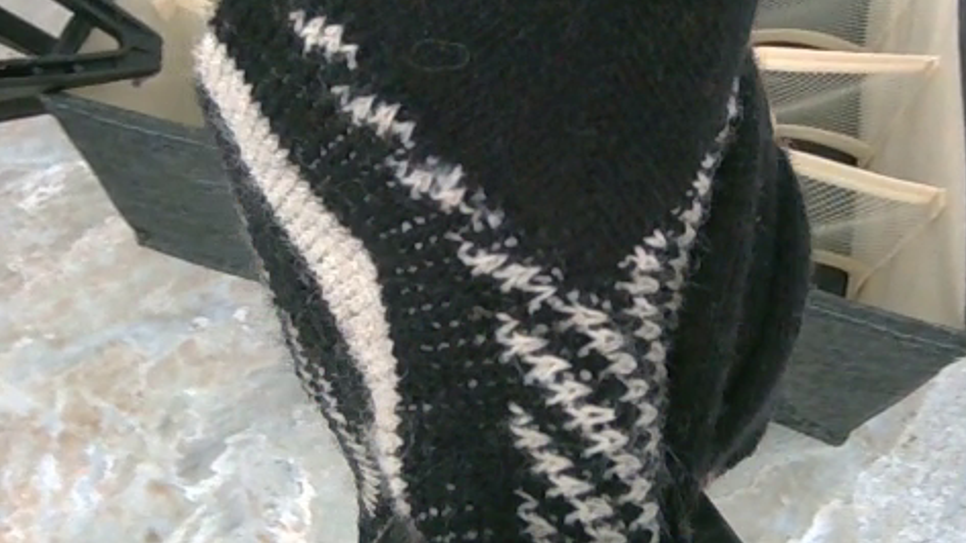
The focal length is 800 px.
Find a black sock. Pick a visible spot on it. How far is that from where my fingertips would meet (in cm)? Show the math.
Where the fingertips would meet: pixel (555, 501), depth ≈ 9.5 cm
Black sock: pixel (511, 25), depth ≈ 6.4 cm
Ahead = object depth - fingertip depth = 6.4 - 9.5 = -3.1 cm
Right of the fingertips ≈ -0.4 cm
Down from the fingertips ≈ -4.9 cm
Distance = sqrt(ahead^2 + right^2 + down^2) = sqrt((-3.1)^2 + (-0.4)^2 + (-4.9)^2) = 5.8 cm
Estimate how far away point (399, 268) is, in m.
0.067
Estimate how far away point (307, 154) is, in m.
0.070
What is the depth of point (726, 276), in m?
0.075
